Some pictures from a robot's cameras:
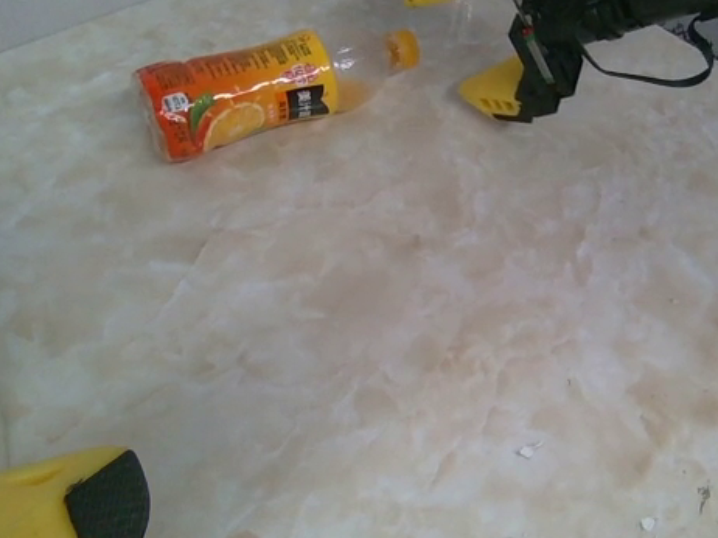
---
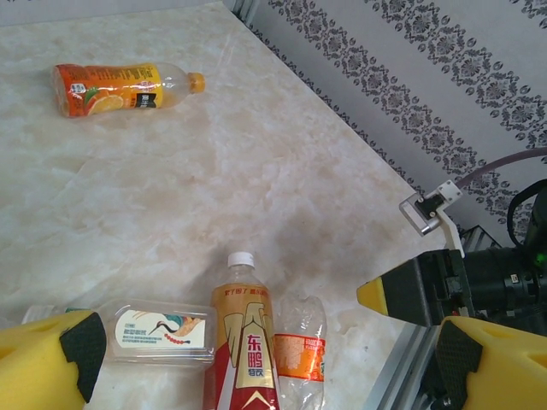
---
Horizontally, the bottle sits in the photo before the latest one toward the left.
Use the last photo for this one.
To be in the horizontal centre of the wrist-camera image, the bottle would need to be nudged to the right.
